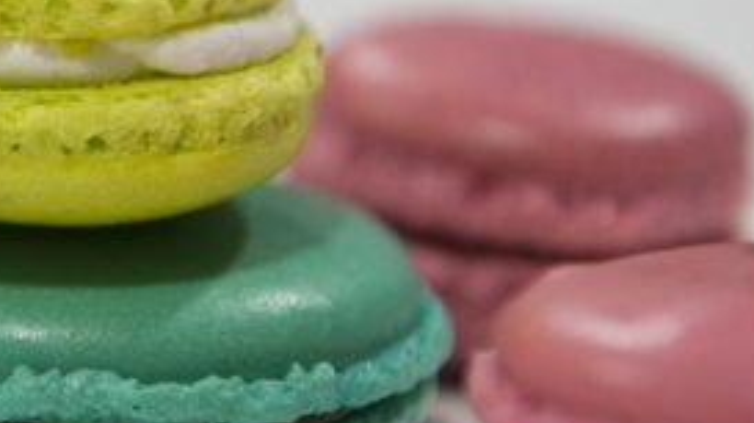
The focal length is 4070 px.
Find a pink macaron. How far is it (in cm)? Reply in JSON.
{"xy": [526, 147], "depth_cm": 32.5}
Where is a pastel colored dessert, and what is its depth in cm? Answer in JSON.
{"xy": [67, 369], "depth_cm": 28.7}
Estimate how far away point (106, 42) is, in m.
0.29
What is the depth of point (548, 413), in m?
0.26
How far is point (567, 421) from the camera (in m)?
0.26
